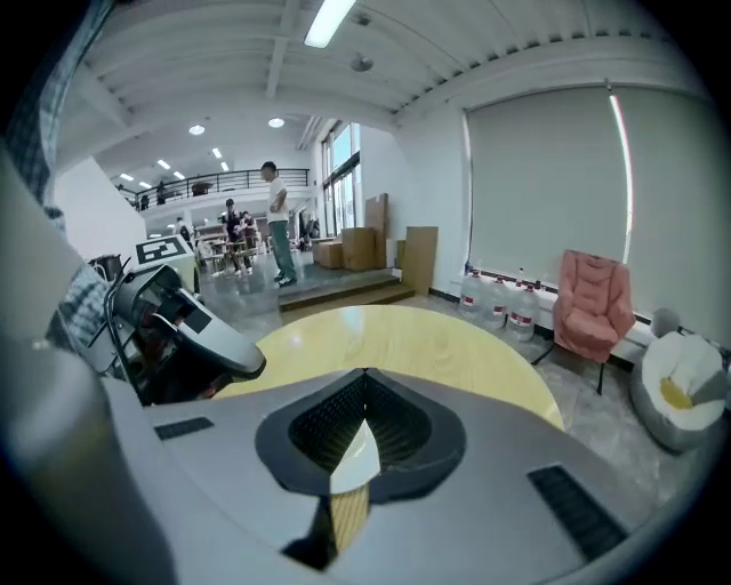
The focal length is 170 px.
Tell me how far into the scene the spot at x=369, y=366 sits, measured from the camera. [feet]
0.9 feet
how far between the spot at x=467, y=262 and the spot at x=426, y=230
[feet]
2.3 feet
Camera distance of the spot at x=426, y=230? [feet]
7.3 feet
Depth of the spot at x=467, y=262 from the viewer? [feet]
6.3 feet
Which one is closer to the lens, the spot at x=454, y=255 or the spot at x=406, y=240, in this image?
The spot at x=454, y=255
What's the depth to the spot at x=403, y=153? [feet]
7.4 feet
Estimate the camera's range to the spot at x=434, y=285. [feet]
7.6 feet
